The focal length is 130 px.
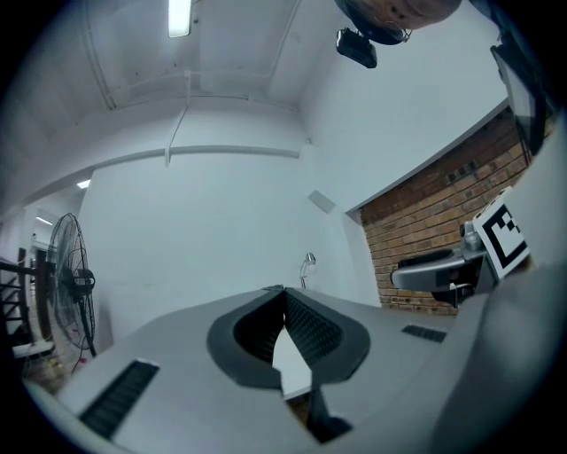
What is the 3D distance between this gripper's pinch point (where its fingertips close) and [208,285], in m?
0.839

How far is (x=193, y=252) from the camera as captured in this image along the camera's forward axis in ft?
2.485

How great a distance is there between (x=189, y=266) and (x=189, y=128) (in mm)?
1285

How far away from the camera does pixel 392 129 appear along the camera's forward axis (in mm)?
574

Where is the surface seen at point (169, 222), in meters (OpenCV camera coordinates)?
(-0.792, -0.014, 0.763)

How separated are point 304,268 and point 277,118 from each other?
1668 millimetres

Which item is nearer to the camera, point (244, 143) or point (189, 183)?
point (189, 183)

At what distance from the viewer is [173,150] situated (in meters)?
0.888

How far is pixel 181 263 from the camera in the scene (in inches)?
27.96

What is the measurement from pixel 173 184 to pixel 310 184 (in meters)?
1.129

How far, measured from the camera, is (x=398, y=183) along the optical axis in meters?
0.643

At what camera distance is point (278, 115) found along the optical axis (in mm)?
1391

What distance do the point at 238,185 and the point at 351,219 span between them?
0.936 meters

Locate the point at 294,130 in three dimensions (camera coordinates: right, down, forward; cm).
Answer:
(12.6, -108.3, 136.2)

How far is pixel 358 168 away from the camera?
2.820ft

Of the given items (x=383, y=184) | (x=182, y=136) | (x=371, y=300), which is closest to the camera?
(x=383, y=184)

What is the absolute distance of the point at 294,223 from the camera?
1034 millimetres

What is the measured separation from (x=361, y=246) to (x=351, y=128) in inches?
36.98

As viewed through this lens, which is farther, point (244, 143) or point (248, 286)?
point (244, 143)

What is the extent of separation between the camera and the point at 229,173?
3.340ft

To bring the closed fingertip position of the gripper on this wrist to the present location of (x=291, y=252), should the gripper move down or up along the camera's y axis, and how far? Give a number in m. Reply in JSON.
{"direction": "down", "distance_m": 0.150}

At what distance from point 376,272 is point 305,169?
1.063 m

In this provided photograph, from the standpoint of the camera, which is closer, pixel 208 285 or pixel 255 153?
pixel 208 285

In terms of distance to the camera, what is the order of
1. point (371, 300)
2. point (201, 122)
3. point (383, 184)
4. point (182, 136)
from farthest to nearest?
point (201, 122) → point (182, 136) → point (371, 300) → point (383, 184)

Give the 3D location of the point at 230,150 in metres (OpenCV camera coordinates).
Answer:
(-0.480, -0.671, 1.077)

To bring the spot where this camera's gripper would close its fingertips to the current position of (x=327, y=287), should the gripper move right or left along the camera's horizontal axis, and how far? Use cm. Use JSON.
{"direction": "right", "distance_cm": 32.2}

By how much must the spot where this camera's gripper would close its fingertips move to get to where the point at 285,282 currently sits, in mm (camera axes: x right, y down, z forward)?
(5, 343, 753)
